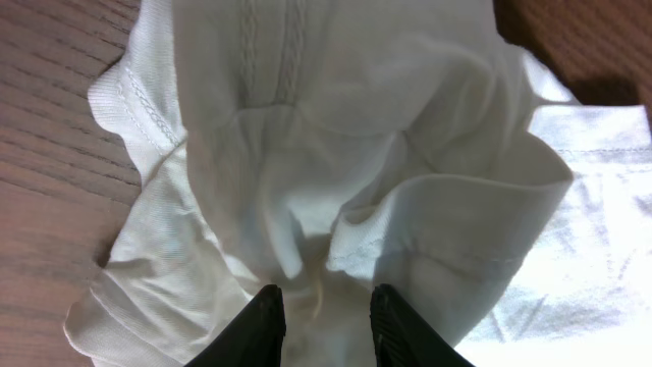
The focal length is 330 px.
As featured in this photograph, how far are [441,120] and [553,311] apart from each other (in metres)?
0.10

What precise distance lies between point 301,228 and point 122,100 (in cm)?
5.9

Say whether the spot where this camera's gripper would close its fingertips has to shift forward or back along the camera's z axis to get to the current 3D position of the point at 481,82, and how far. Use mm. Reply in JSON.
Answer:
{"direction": "back", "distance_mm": 19}

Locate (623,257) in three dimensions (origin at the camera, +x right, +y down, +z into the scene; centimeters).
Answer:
(11.6, 2.9, 12.9)

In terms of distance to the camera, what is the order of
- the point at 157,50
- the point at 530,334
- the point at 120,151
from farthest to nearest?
the point at 530,334 → the point at 120,151 → the point at 157,50

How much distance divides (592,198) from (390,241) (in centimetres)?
8.6

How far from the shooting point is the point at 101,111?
0.09 m

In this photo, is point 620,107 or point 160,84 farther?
point 620,107

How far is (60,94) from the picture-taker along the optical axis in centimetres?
9.5

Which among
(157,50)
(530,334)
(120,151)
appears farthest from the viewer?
(530,334)

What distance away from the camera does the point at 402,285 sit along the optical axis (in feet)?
0.30

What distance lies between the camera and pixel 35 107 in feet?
0.31

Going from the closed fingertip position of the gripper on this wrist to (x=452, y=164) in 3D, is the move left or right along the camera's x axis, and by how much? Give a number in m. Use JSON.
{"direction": "right", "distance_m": 0.034}

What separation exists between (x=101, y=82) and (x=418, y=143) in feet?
0.28

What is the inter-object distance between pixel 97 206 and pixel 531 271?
161mm

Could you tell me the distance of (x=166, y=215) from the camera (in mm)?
104

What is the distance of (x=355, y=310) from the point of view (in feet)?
0.33

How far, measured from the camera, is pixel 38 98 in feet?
0.31

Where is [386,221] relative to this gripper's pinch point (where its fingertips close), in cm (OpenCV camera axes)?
(1.6, -2.4, -0.9)

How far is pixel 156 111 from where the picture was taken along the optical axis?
8.9 cm

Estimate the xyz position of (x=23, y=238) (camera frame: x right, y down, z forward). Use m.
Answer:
(-0.114, 0.020, 0.123)

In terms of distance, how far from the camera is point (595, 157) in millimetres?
116

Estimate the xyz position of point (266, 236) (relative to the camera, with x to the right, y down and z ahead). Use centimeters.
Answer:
(-1.6, 1.3, 8.2)

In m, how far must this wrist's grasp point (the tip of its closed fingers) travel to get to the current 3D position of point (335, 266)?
0.01

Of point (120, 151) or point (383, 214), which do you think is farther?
point (120, 151)

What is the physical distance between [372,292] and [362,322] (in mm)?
10

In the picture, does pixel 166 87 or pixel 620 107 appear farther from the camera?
pixel 620 107
